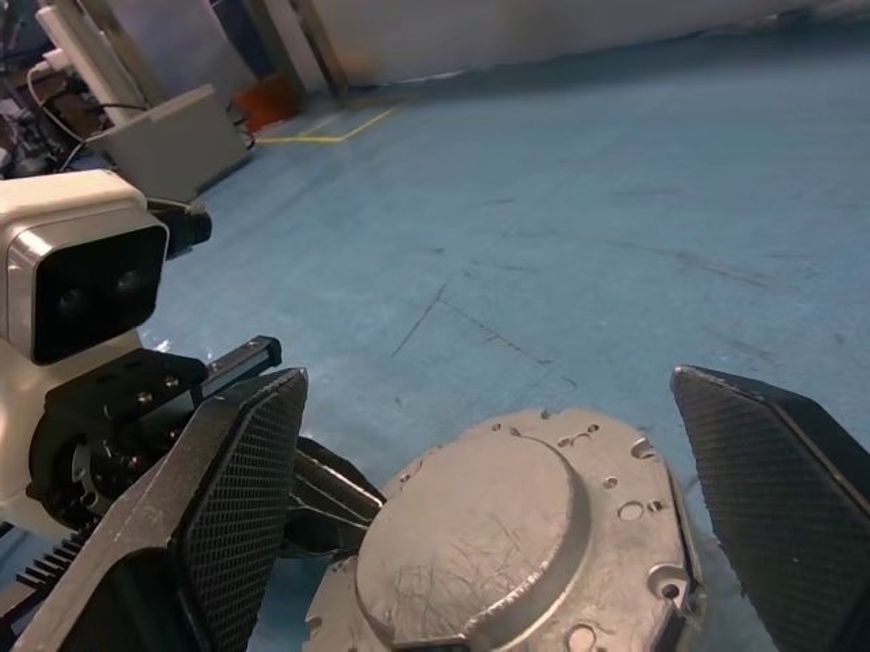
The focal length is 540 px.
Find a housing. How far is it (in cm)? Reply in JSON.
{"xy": [640, 544], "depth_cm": 10.1}
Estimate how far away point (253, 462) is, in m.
0.079
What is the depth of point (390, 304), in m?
0.328
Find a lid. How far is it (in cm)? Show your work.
Position in the image: (468, 538)
Endpoints: (367, 530), (689, 530)
Size in the image = 689 − 367 = 322 px
Actual size ≈ 7.2 cm
Distance = focal length × actual size ÷ size in the image = 540 × 7.2 ÷ 322 = 12.1 cm
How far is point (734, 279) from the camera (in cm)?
23.7
